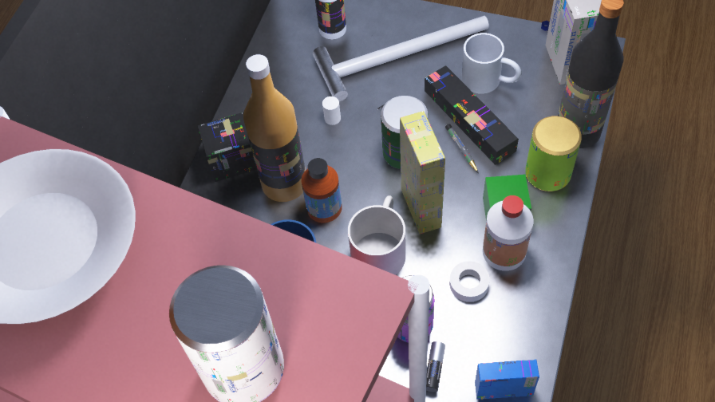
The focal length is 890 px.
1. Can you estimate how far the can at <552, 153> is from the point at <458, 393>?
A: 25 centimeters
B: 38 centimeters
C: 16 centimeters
B
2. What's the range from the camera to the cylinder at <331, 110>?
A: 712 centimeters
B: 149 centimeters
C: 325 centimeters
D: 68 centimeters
B
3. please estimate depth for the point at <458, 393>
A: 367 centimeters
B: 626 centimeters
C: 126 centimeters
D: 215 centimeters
C
